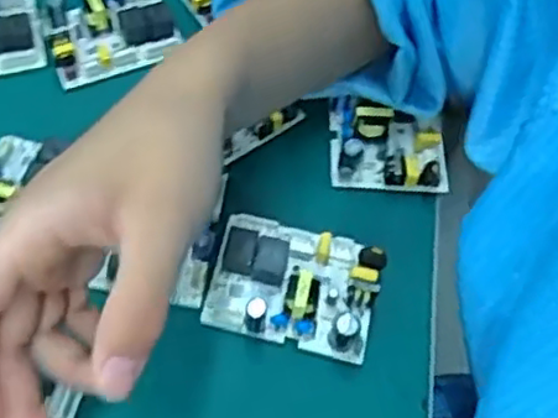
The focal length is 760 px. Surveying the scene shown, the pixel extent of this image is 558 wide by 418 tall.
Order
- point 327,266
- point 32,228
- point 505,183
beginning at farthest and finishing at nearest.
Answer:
point 327,266 → point 505,183 → point 32,228

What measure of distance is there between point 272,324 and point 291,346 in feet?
0.046

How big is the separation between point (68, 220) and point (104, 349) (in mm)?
45

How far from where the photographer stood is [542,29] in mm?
365

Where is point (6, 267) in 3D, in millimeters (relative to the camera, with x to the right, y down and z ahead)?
(-92, 20, 249)

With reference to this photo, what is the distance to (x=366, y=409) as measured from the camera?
37.0 centimetres

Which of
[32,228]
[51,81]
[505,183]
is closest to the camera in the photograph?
[32,228]

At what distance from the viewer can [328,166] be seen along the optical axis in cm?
43.4

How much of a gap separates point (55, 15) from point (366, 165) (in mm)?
218

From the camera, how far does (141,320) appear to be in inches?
9.80

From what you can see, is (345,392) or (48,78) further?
(48,78)

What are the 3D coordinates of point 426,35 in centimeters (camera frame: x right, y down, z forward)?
(7.4, -8.9, 39.2)

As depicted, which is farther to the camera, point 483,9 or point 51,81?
point 51,81

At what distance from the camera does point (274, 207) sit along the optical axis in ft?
1.349

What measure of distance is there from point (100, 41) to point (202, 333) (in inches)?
7.88

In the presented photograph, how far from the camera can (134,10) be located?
46.0 cm

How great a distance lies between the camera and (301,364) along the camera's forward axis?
0.377 metres

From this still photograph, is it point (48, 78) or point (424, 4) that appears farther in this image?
point (48, 78)

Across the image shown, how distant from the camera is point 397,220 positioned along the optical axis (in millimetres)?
427

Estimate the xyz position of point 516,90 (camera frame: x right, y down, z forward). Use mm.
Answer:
(118, -60, 394)

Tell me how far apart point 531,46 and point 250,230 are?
0.163 m

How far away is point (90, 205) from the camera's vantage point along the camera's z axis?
0.254m

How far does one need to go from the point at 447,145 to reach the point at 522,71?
6.8 centimetres
